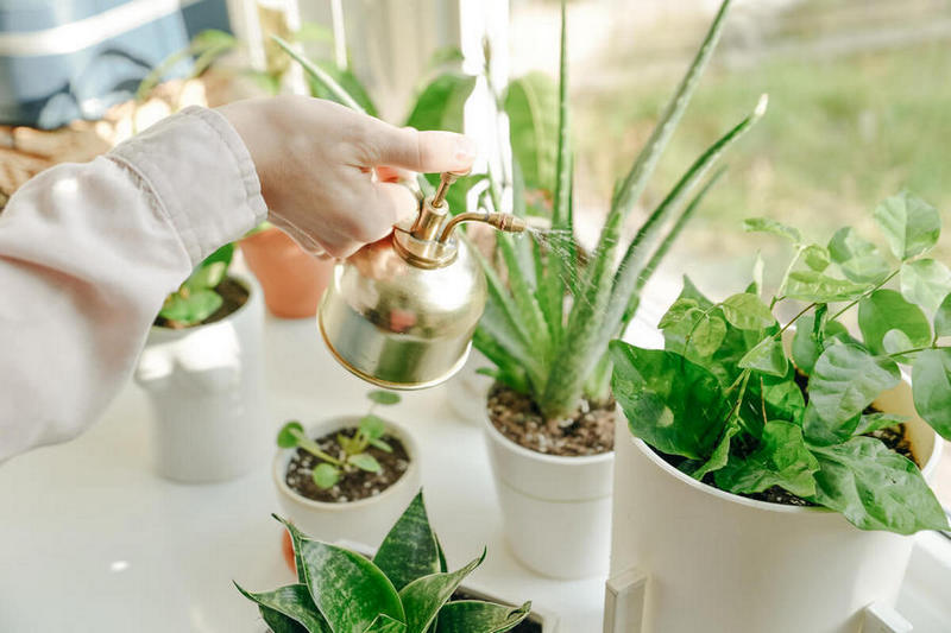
3D distance between the snake plant at <380, 587> and the terracotta pot at <287, 273>: 51.3 cm
the sleeve cuff camera depth: 71.3 cm
camera range to the snake plant at <380, 587>: 76.1 cm
pixel <183, 529> z distance from camera: 100.1 cm
depth order the pot rim at <757, 502> vs the terracotta pot at <287, 273> - farther: The terracotta pot
estimated depth of pixel <186, 485>: 105.5 cm
measured distance the pot rim at <757, 502> to the sleeve cuff at <197, 177>: 34.8 cm
